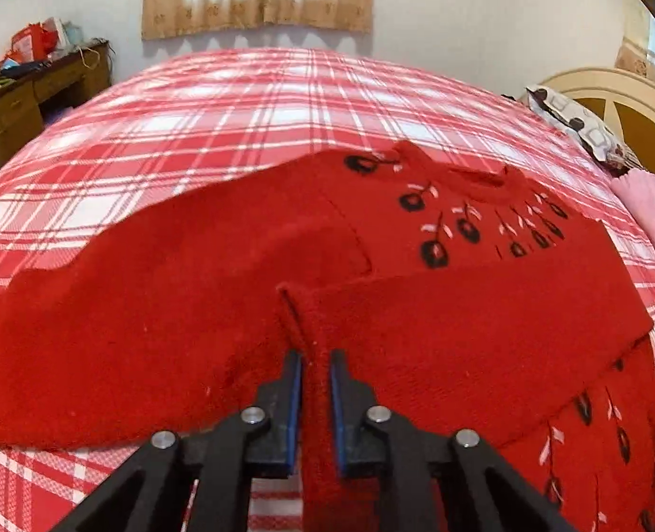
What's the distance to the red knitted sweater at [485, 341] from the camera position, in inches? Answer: 5.4 inches.
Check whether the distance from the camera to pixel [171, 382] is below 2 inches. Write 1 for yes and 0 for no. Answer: 0
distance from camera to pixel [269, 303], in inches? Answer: Maybe 5.5 inches.
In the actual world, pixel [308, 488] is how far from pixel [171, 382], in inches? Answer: Straight line: 2.9 inches.
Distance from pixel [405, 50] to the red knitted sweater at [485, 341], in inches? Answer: ~82.7 inches
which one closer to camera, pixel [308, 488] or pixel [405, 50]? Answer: Going with pixel [308, 488].
